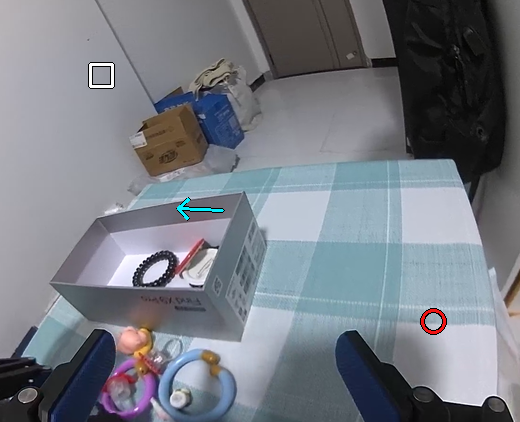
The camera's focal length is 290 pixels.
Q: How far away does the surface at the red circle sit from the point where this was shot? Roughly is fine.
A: 0.16 m
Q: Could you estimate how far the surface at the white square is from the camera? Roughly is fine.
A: 1.05 m
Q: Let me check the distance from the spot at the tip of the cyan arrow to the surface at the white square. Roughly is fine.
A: 1.17 m
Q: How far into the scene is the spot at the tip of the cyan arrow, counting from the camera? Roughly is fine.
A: 0.26 m
